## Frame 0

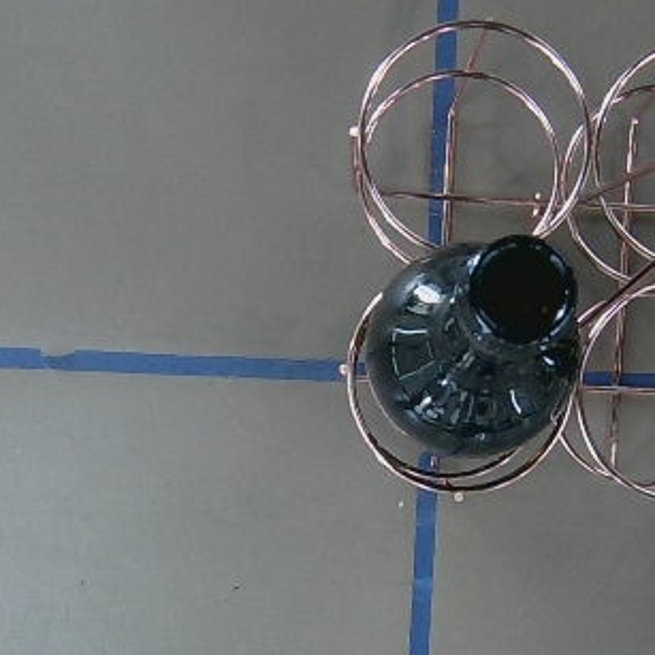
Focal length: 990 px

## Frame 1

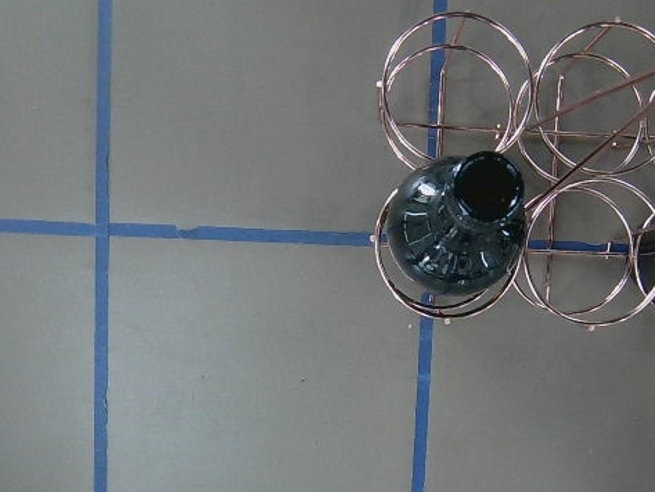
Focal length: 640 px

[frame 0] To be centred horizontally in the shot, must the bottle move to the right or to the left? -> left
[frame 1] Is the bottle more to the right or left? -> right
